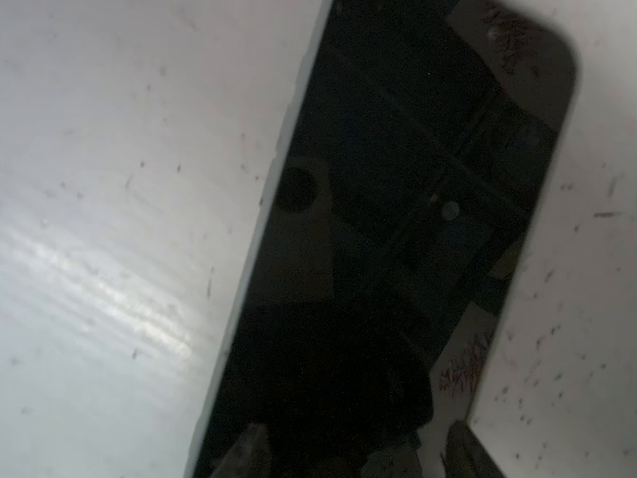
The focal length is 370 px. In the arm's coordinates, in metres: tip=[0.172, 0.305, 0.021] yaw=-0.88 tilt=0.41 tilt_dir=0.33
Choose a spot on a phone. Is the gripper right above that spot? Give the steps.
Phone: pixel (424, 128)
Going straight down, the gripper lands at: (349, 414)
Gap right in the picture ≈ 0.021 m
Gap up in the picture ≈ 0.076 m
Picture right, in the arm's axes = (cos(yaw), sin(yaw)) = (cos(-0.88), sin(-0.88)) = (0.637, -0.771)
Picture up, in the arm's axes = (-sin(yaw), cos(yaw)) = (0.771, 0.637)
Move = gap right × picture right + gap up × picture up = 0.021 × (0.637, -0.771) + 0.076 × (0.771, 0.637) = (0.072, 0.032) m
Goal = tip + move = (0.172, 0.305) + (0.072, 0.032) = (0.244, 0.337) m
Distance to move = √(0.072² + 0.032²) = 0.079 m
Lined up (within 0.02 m)? 0.079 ≥ 0.02, so no
